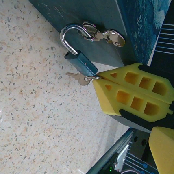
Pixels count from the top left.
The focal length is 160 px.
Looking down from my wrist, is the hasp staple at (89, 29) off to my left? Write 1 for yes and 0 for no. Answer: 0
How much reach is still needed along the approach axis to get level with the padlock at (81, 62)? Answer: 5.6 cm
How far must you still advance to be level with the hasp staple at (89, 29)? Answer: 5.2 cm
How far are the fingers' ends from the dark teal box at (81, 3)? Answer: 7.9 cm
